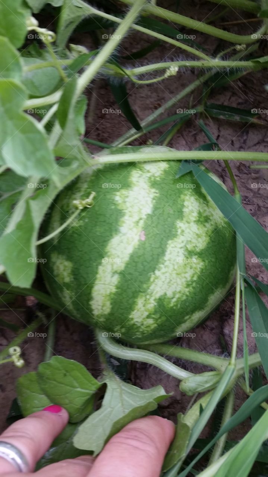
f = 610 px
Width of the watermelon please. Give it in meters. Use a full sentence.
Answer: The physical width of the watermelon comes out to 0.118 m.
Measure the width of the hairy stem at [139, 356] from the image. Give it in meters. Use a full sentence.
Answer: The estimated width of the hairy stem at [139, 356] is 0.007 m.
